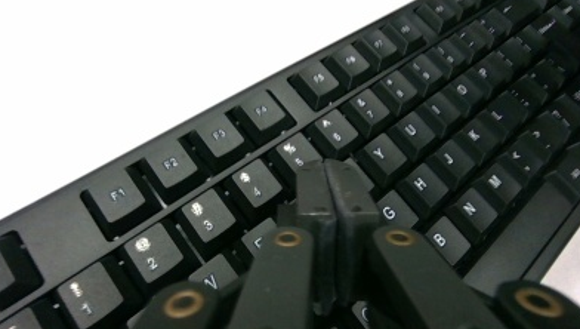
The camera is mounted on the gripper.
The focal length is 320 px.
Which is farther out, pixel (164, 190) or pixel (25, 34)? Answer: Pixel (25, 34)
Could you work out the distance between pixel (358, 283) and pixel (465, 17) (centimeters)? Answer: About 16 centimetres
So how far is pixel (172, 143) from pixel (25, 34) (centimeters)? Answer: About 10 centimetres
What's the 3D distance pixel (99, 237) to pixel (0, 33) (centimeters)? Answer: About 12 centimetres
